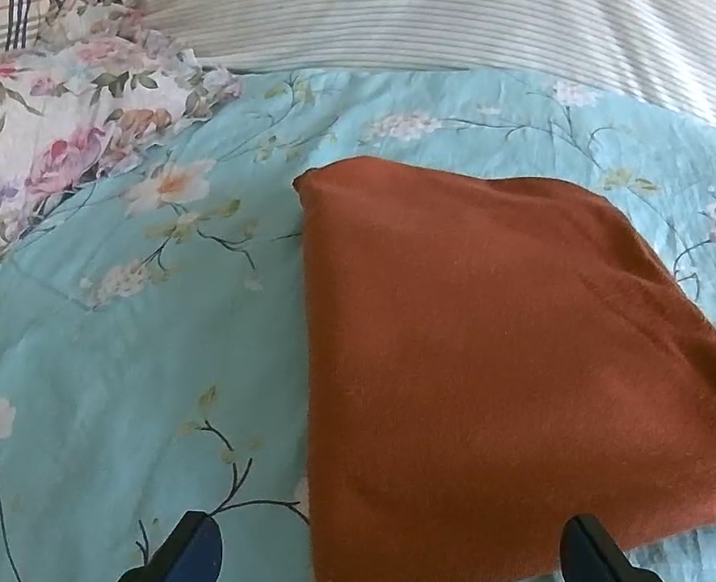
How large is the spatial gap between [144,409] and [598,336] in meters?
0.251

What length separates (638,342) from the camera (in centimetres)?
23.7

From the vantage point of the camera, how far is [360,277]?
0.267 metres

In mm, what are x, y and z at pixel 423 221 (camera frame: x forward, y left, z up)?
(317, -41, 45)

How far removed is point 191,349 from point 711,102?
2.449 ft

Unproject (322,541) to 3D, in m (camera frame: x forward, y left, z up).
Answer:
(0.173, 0.015, -0.095)

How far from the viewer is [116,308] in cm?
33.2

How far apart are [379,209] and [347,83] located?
371 mm

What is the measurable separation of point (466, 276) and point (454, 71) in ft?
1.486

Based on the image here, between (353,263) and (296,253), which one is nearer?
(353,263)

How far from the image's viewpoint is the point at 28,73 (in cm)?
44.7

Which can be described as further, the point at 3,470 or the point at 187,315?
the point at 187,315

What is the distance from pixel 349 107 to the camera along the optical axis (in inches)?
22.19

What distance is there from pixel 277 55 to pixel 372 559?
66.5cm

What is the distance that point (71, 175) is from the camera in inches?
19.07

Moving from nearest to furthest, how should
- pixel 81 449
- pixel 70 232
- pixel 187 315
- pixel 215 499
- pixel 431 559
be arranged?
pixel 431 559 → pixel 215 499 → pixel 81 449 → pixel 187 315 → pixel 70 232

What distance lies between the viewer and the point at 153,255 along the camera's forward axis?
1.248 feet

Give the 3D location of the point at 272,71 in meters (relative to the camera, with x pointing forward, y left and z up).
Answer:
(0.665, 0.124, 0.319)

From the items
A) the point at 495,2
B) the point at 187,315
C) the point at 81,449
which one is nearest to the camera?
the point at 81,449

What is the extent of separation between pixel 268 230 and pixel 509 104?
0.352 metres

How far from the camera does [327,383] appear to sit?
0.221m

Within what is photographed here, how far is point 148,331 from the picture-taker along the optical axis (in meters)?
0.310

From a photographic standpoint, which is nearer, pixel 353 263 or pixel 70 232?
pixel 353 263
